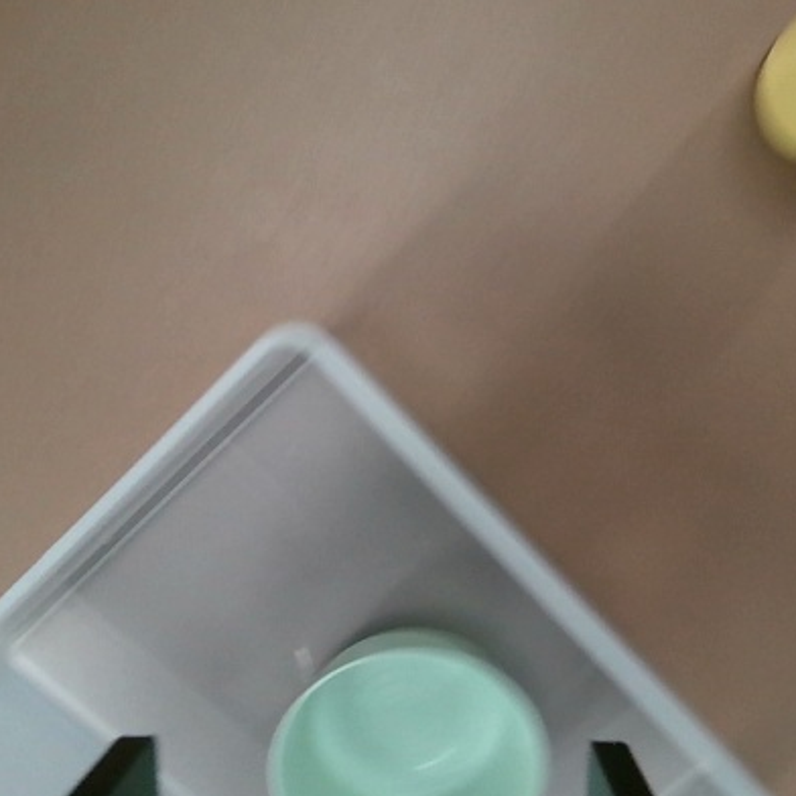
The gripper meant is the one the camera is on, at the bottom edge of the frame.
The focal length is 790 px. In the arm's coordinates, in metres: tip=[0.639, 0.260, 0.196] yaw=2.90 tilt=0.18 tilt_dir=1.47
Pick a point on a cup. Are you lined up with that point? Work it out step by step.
Cup: pixel (407, 776)
Spot straight below the gripper: (390, 480)
Gap right in the picture ≈ 0.005 m
Gap up in the picture ≈ -0.157 m
Picture right, in the arm's axes = (cos(yaw), sin(yaw)) = (cos(2.90), sin(2.90)) = (-0.971, 0.239)
Picture up, in the arm's axes = (-sin(yaw), cos(yaw)) = (-0.239, -0.971)
Move = gap right · picture right + gap up · picture up = 0.005 · (-0.971, 0.239) + (-0.157) · (-0.239, -0.971) = (0.033, 0.154) m
Target = tip + move = (0.639, 0.260) + (0.033, 0.154) = (0.672, 0.414) m
Distance to move = √(0.033² + 0.154²) = 0.157 m
Lined up (within 0.02 m)? 0.157 ≥ 0.02, so no
